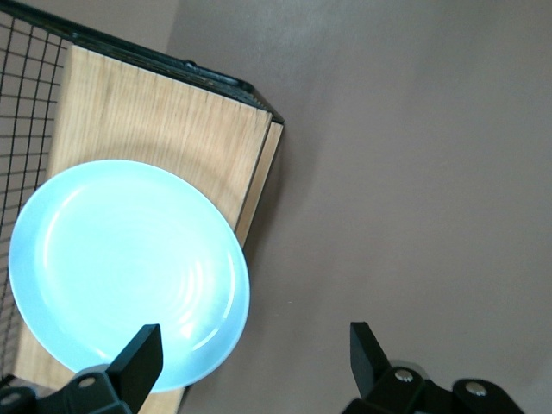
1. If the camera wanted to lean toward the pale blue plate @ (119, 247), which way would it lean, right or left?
left
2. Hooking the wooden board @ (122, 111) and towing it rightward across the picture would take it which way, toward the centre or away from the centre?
toward the centre
